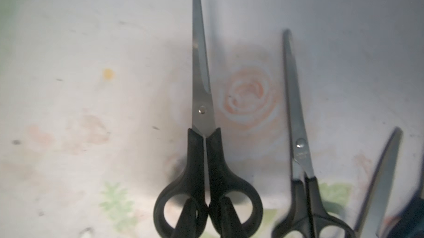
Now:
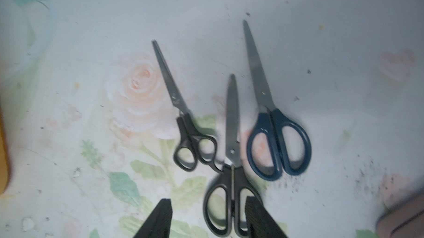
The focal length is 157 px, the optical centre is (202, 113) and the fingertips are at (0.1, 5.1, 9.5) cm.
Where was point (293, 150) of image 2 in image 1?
out of view
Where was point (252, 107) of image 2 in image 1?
[408, 185]
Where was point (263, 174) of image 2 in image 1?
out of view
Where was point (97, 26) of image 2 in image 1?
out of view
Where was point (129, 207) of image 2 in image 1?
out of view
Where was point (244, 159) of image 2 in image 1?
out of view
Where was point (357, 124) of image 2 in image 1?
out of view
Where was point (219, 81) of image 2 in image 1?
[374, 134]
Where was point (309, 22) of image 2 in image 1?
out of view
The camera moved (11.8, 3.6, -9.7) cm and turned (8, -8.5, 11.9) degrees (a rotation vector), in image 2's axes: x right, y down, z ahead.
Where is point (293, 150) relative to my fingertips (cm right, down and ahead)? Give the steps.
Same point in image 1: out of view, so can't triangulate
Depth by eye ≈ 17.7 cm
Right of the camera ≈ 10.2 cm
Down from the camera ≈ 3.9 cm
Offset = (right, down, depth) - fingertips = (10.2, 3.9, 17.7) - (0.1, 5.1, 9.5) = (10.1, -1.2, 8.2) cm
Between the fingers? no
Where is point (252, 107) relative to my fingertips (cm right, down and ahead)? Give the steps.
Same point in image 1: (408, 185)
Lens distortion: small
With the camera's turn undone = (408, 185) rotated by (-8, 8.5, -11.9) degrees = (526, 174)
Parallax in x = 526 - 252 = 274 px
Pixels from centre = 526 - 202 = 324 px
Depth = (focal length × move right - pixels from centre × move ahead) / parallax = (157 × 11.8 - 324 × (-9.7)) / 274 = (1852.6 - (-3142.8)) / 274 = 4995.4 / 274 = 18.2 cm
Right of the camera = (x - centre x) × depth / focal length = (252 - 202) × 18.2 / 157 = 5.8 cm
Down from the camera = (y - centre y) × depth / focal length = (107 - 113) × 18.2 / 157 = -0.7 cm
Offset = (right, down, depth) - fingertips = (5.8, -0.7, 18.2) - (0.1, 5.1, 9.5) = (5.7, -5.8, 8.7) cm
Between the fingers? no
